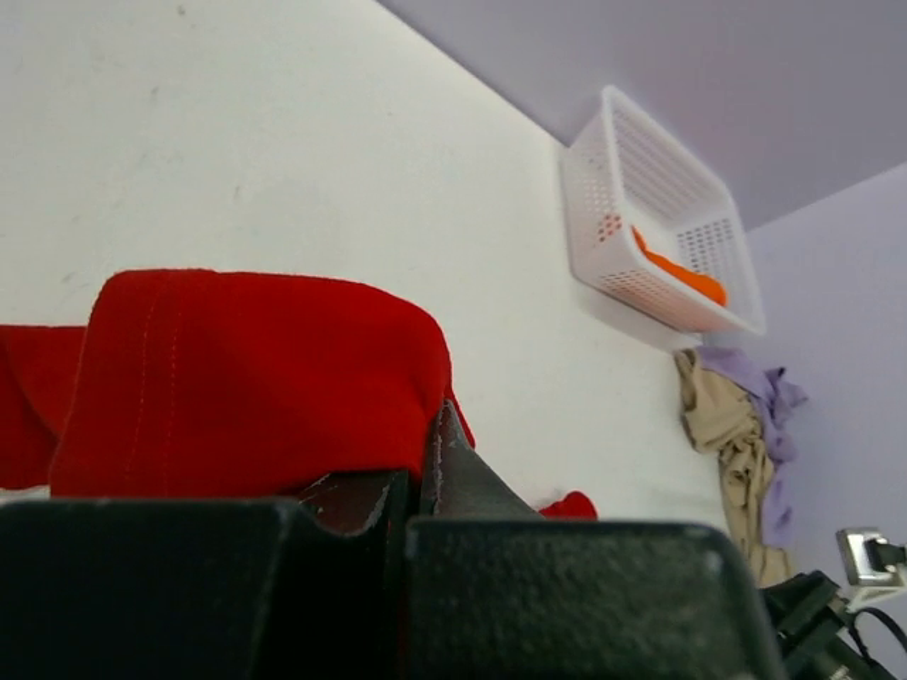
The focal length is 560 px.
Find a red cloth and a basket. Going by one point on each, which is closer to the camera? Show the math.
Red cloth: pixel (224, 383), depth ≈ 11.7 cm
Basket: pixel (605, 184), depth ≈ 63.8 cm
Depths: 11.7 < 63.8
Answer: red cloth
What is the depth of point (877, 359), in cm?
75.7
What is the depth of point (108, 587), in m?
0.031
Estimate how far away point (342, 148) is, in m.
0.500
